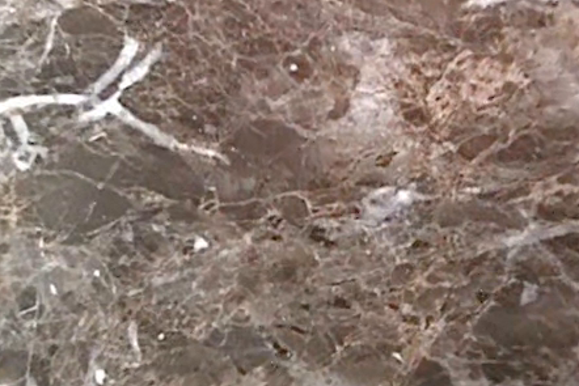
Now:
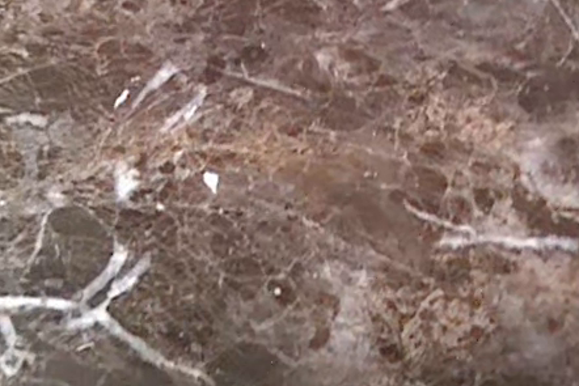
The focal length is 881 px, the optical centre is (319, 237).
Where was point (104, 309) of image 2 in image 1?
[115, 100]
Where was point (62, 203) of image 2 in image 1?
[71, 4]
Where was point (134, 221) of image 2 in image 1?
[144, 14]
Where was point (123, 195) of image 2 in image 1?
out of view
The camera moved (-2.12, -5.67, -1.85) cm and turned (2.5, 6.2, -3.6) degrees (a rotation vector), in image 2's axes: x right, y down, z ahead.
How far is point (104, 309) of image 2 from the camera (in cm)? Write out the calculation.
In image 1: (115, 100)
Lens distortion: small, but non-square pixels can throw off triangulation
Depth by eye ~ 29.5 cm
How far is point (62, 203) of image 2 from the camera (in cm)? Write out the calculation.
In image 1: (71, 4)
Lens distortion: small, but non-square pixels can throw off triangulation
Depth by eye ~ 31.2 cm
